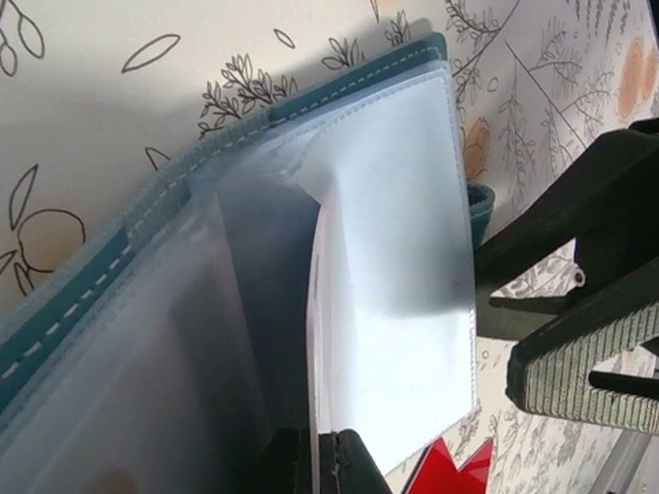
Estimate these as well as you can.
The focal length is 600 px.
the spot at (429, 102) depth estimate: 120 millimetres.
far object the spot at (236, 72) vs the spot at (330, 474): The spot at (236, 72).
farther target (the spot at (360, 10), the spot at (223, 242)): The spot at (360, 10).
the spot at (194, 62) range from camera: 89 millimetres.
